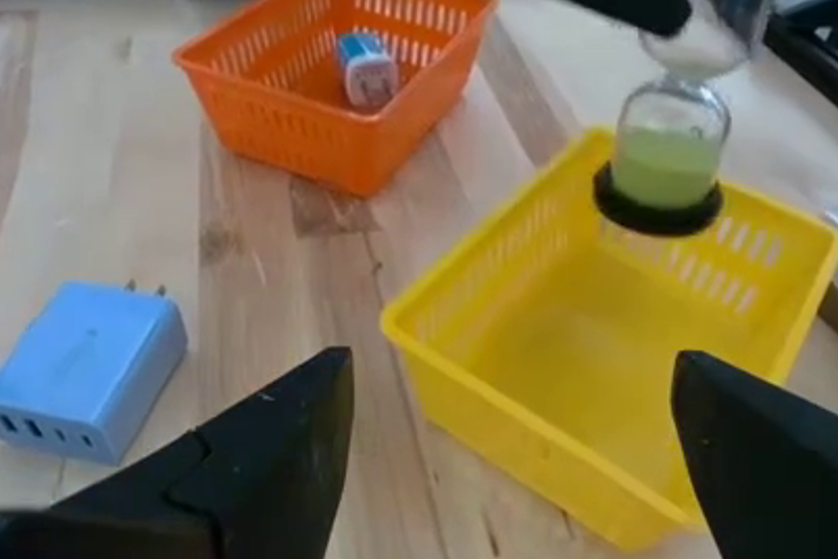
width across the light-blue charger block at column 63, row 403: 51 mm.
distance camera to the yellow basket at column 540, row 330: 286 mm.
